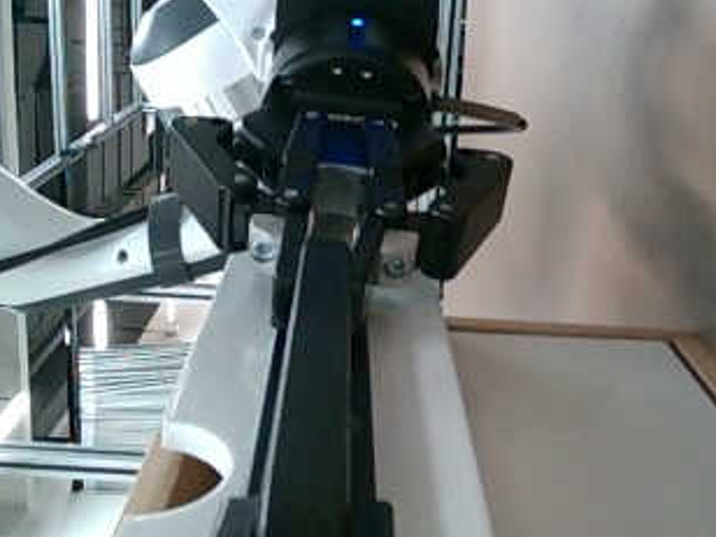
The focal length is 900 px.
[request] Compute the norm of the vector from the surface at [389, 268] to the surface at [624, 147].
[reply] My estimate is 11.3 in.
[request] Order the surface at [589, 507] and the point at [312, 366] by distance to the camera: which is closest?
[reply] The closer one is the point at [312, 366].
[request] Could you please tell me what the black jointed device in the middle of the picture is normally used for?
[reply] Gripping and picking up objects
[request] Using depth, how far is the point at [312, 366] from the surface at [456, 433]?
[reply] I'd say 1.7 in.
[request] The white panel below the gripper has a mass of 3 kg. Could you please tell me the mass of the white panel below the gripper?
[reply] The white panel below the gripper has a mass of 3 kg.
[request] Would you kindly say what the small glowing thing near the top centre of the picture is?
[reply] It is a small blue indicator light.
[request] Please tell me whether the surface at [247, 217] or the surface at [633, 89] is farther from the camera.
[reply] The surface at [633, 89] is deeper.
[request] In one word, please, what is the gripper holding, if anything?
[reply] Nothing
